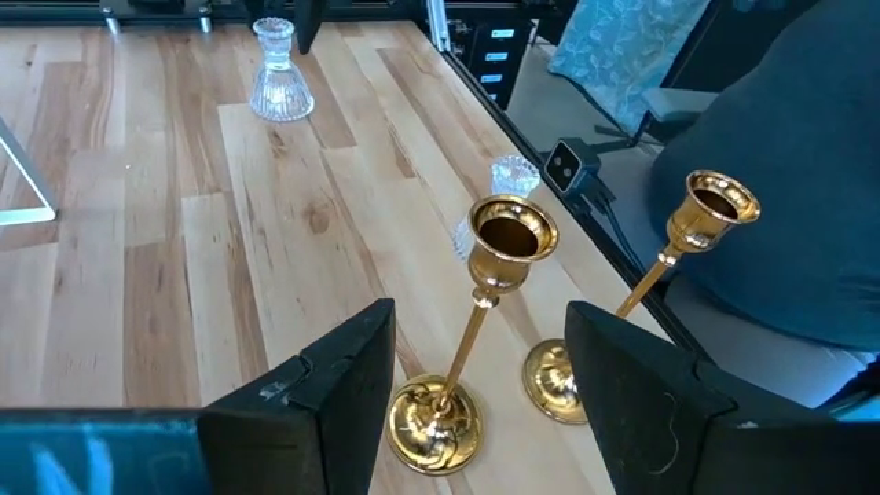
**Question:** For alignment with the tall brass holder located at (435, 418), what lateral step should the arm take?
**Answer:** 1.6 centimeters left, approximately.

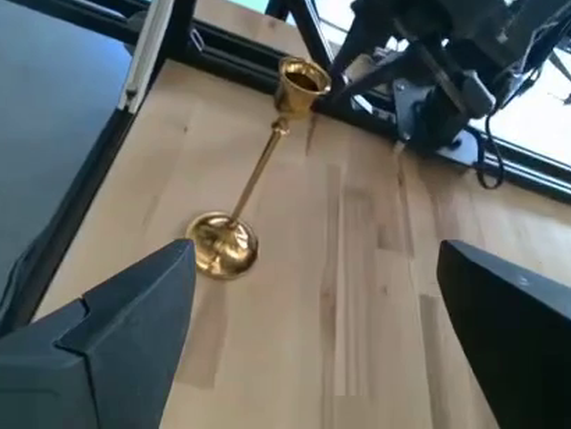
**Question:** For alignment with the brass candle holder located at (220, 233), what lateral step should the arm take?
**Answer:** 6.8 centimeters left, approximately.

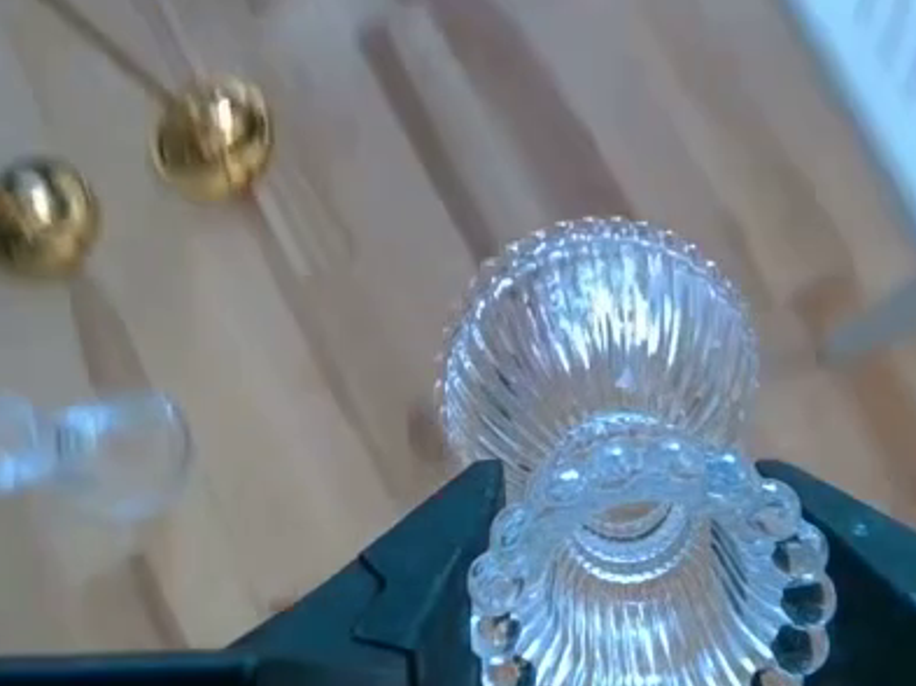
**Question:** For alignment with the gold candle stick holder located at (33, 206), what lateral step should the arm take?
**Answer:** 30.3 centimeters left, approximately.

